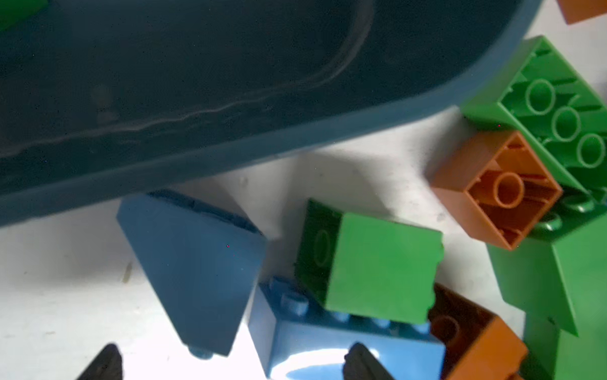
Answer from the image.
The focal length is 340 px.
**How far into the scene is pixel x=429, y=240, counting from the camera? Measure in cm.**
13.4 centimetres

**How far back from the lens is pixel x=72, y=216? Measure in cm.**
11.5 centimetres

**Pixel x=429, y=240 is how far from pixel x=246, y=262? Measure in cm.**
6.6 centimetres

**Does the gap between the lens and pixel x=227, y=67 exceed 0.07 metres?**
yes

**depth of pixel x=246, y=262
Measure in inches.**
4.4 inches

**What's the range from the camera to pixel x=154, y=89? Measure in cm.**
11.8 centimetres

